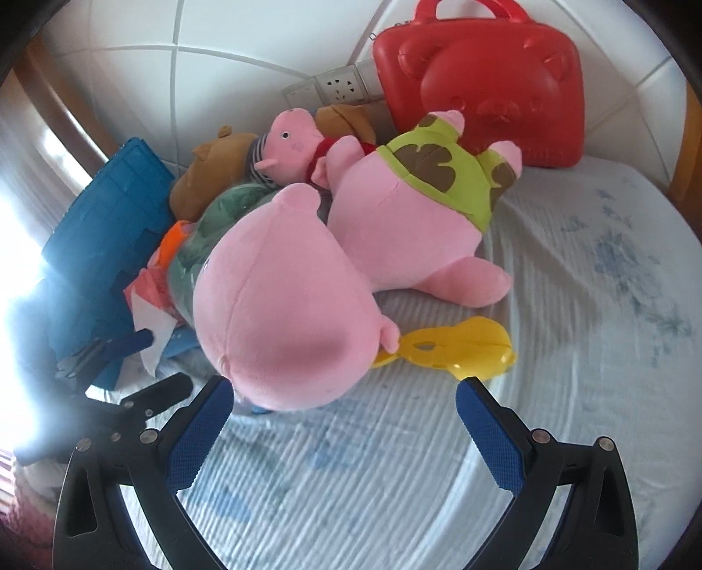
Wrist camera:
- the surface at (299, 389) distance from viewpoint (cm): 16
- the surface at (543, 269)–the surface at (405, 225) distance (cm): 17
- Euclidean the surface at (299, 389)–the surface at (206, 174) (cm): 45
- the surface at (206, 174) depth value (cm): 41
- spatial distance the surface at (288, 89) to the surface at (374, 377) (cm): 55
